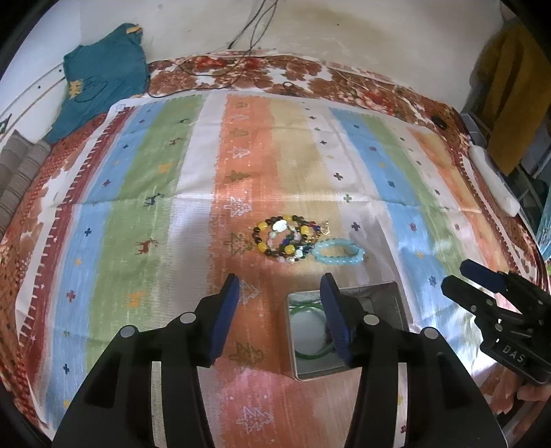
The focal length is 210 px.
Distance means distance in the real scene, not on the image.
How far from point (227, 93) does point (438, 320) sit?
29.96 inches

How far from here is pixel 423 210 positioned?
40.3cm

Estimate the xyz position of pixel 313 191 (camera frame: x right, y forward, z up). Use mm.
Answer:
(61, 366, 62)

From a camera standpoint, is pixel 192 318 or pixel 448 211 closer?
pixel 192 318

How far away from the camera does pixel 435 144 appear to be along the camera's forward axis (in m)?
0.627

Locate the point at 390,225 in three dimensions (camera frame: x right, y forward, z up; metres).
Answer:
(0.206, 0.354, 0.003)

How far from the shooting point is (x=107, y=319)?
192 mm

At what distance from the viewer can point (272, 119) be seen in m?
0.480

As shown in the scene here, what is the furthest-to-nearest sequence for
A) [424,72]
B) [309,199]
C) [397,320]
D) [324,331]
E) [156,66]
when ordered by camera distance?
[424,72] > [156,66] > [309,199] > [324,331] > [397,320]

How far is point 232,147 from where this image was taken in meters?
0.399

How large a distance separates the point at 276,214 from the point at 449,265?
14.77 inches

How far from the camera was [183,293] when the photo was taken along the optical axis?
23.8 cm

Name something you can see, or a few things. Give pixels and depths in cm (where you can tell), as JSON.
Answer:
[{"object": "green bangle", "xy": [307, 353]}, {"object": "white bar", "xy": [496, 179]}, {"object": "light blue bead bracelet", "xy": [339, 252]}, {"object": "multicoloured bead bracelet", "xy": [284, 238]}, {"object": "floral bedspread", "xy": [241, 65], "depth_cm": 64.3}, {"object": "teal garment", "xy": [100, 79]}]

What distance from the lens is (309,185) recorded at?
1.223 feet

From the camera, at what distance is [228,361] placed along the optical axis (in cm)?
20.0

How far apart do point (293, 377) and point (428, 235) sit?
0.383m

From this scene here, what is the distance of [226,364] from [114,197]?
330 mm

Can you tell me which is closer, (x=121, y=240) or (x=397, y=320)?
(x=397, y=320)
